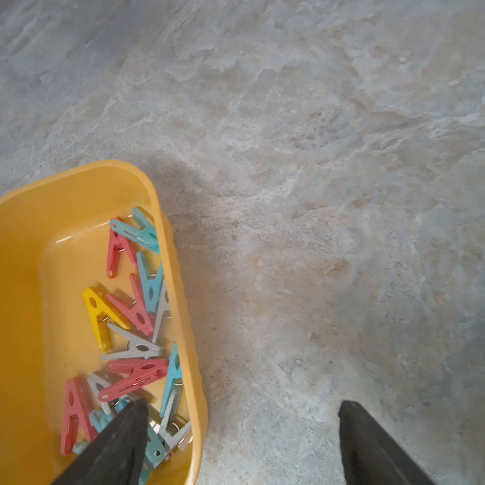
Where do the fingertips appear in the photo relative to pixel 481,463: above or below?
above

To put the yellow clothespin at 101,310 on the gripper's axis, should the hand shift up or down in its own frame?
down

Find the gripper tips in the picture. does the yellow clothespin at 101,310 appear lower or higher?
higher

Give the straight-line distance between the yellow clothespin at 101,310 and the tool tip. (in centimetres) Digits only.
19.9

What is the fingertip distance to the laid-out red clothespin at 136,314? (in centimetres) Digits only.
17.6

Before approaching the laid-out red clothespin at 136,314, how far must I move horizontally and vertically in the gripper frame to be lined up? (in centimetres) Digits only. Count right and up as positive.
[-9.6, -6.3]

